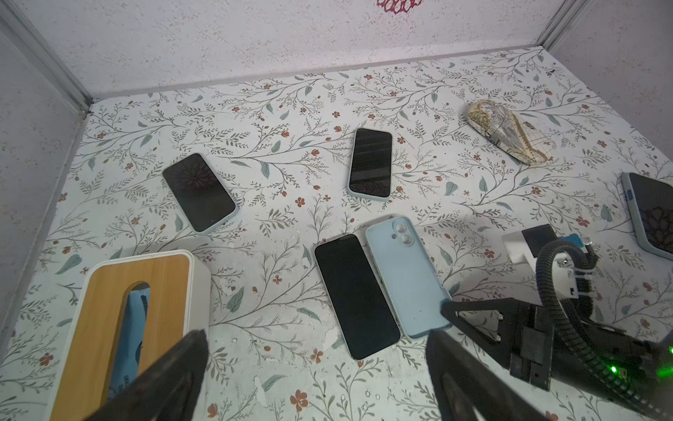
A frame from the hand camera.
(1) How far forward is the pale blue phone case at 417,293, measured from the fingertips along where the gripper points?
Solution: That'd be 0.178 m.
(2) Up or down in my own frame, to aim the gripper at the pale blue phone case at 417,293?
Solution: It's down.
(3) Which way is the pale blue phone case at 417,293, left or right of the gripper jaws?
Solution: The answer is right.
